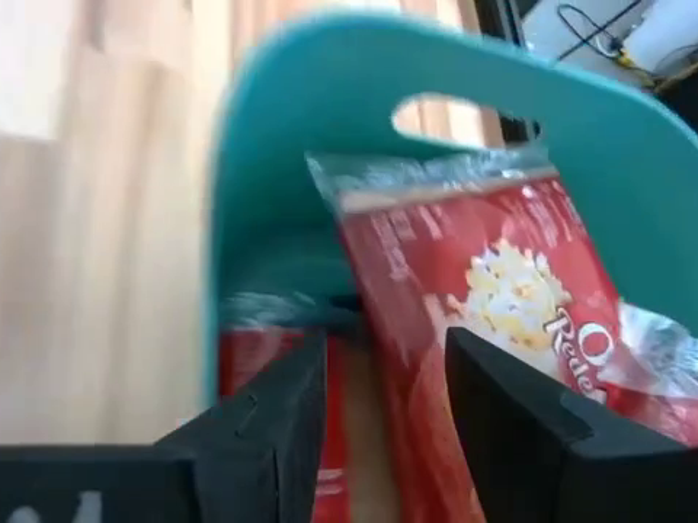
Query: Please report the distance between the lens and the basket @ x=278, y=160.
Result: Roughly 15.1 centimetres.
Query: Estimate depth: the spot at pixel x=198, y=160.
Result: Depth: 21.3 centimetres.
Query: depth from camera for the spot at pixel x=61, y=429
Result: Looks like 16.0 centimetres.
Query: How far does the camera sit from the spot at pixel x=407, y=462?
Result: Estimated at 12.0 centimetres.
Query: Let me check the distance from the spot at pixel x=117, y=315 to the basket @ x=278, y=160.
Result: roughly 9.0 centimetres
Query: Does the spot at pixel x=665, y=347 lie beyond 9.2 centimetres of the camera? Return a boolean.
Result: True
